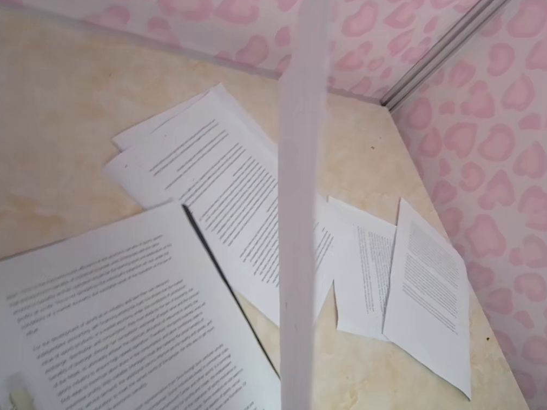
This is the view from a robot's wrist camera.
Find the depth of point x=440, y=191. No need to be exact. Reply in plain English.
Seen from the camera, point x=440, y=191 lies at a depth of 83cm.
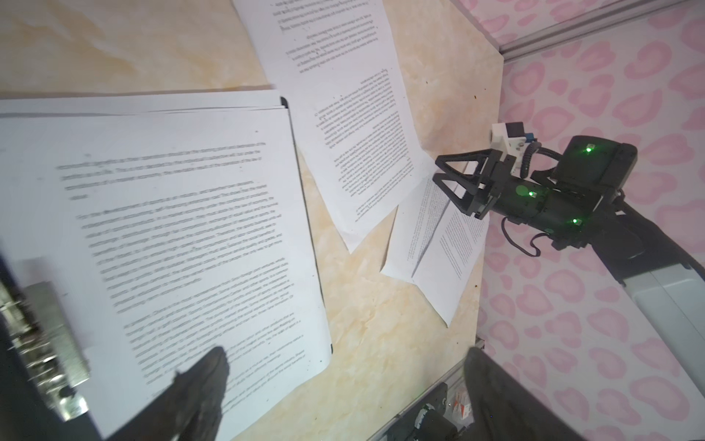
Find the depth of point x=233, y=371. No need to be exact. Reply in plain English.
Seen from the camera, point x=233, y=371 lies at a depth of 25cm.
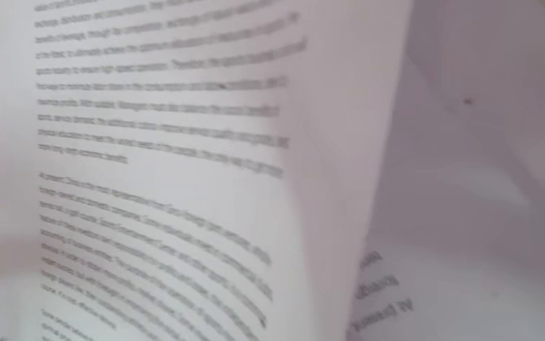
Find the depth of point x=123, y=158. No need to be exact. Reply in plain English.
Seen from the camera, point x=123, y=158 lies at a depth of 18cm.
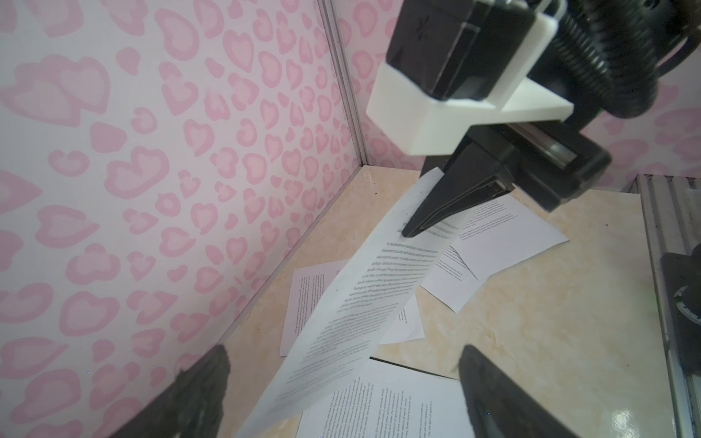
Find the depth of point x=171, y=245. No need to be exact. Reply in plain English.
Seen from the camera, point x=171, y=245 lies at a depth of 49cm.
